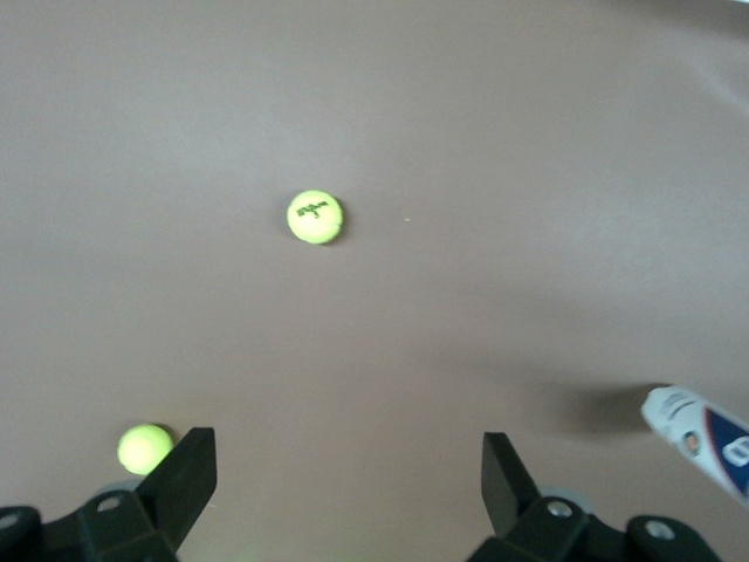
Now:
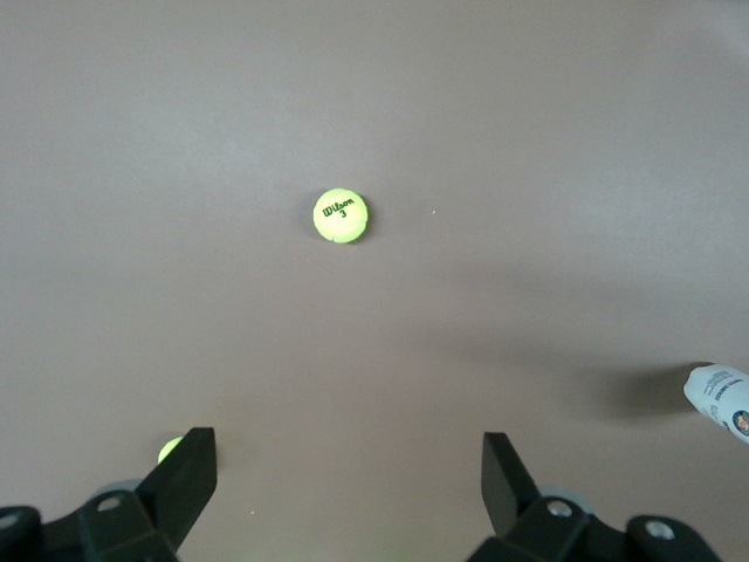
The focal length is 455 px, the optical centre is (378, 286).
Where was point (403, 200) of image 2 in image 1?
[378, 206]
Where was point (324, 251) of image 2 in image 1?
[297, 250]
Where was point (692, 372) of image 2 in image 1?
[650, 393]
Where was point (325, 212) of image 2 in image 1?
[299, 212]
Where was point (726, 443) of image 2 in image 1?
[680, 463]
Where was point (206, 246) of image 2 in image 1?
[182, 238]
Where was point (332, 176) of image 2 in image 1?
[310, 178]
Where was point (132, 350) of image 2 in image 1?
[103, 337]
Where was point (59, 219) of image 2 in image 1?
[38, 202]
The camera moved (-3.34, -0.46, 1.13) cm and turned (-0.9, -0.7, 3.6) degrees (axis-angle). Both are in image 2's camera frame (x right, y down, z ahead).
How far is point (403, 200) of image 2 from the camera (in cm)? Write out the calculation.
Match in image 1: (378, 206)
Lens distortion: small
With the camera's turn undone = (378, 206) rotated by (0.9, 0.7, -3.6) degrees = (378, 199)
Shift in x = 378 - 403 = -25 px
Pixels from centre = 378 - 378 = 0 px
Depth = (focal length · move right - pixels from centre · move ahead) / shift = (455 · (-3.34) - 0 · 1.13) / (-25) = (-1519.7 - 0) / (-25) = -1519.7 / (-25) = 60.8 cm
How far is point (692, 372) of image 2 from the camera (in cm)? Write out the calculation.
Match in image 1: (650, 393)
Lens distortion: small
With the camera's turn undone = (650, 393) rotated by (0.9, 0.7, -3.6) degrees = (663, 369)
Shift in x = 663 - 692 = -29 px
Pixels from centre = 663 - 378 = 285 px
Depth = (focal length · move right - pixels from centre · move ahead) / shift = (455 · (-3.34) - 285 · 1.13) / (-29) = (-1519.7 - 322.05) / (-29) = -1841.75 / (-29) = 63.5 cm
